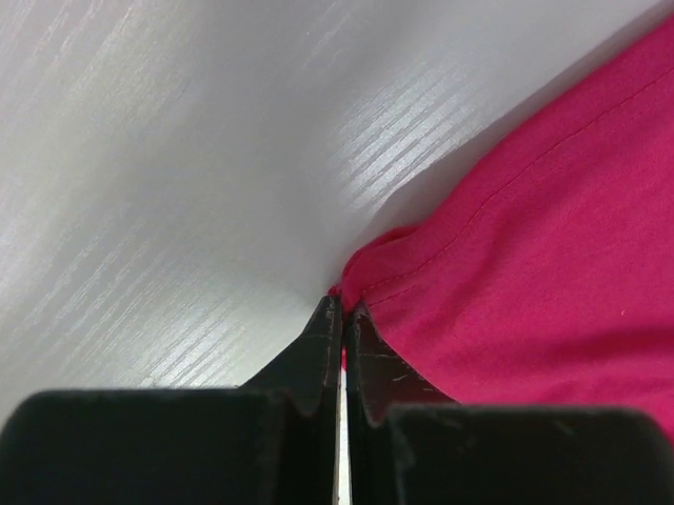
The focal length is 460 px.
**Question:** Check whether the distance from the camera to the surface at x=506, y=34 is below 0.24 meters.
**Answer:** yes

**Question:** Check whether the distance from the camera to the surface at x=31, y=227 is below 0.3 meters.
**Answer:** yes

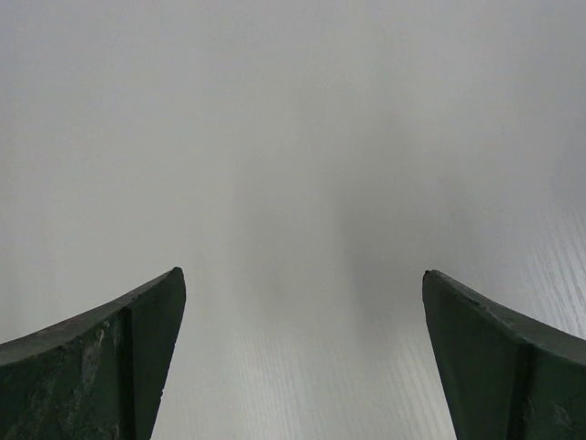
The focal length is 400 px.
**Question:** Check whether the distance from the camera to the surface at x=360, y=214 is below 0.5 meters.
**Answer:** yes

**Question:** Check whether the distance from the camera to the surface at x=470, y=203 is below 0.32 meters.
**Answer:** yes

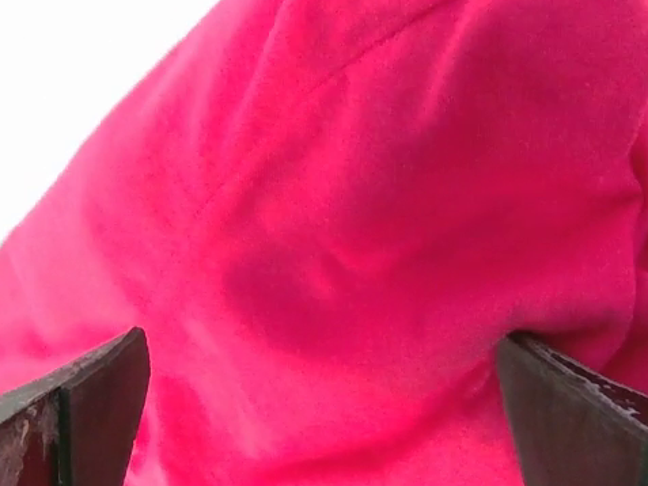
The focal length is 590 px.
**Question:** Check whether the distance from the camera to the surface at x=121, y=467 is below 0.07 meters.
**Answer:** no

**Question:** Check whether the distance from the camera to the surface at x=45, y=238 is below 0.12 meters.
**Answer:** no

